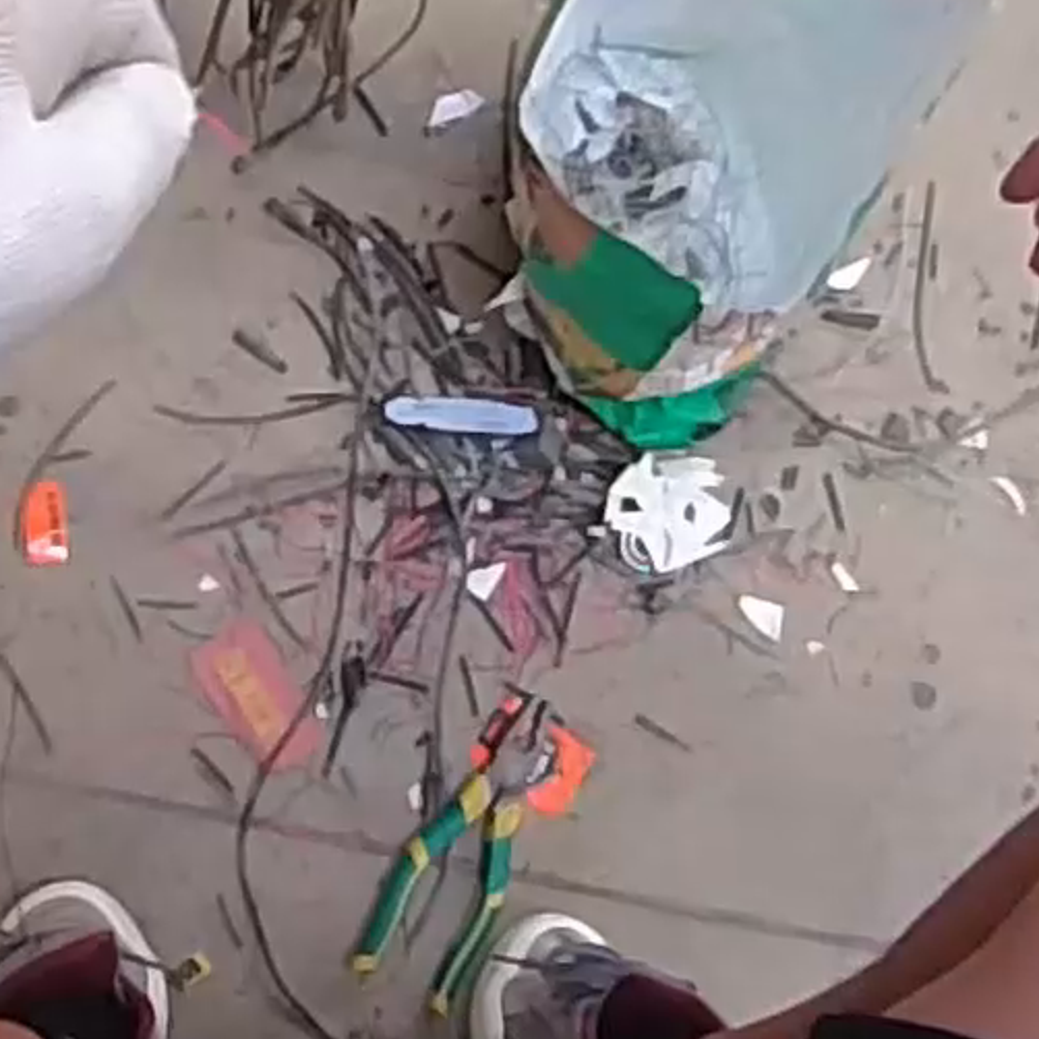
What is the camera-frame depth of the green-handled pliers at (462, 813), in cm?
86.0
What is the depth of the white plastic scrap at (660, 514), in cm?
90.5
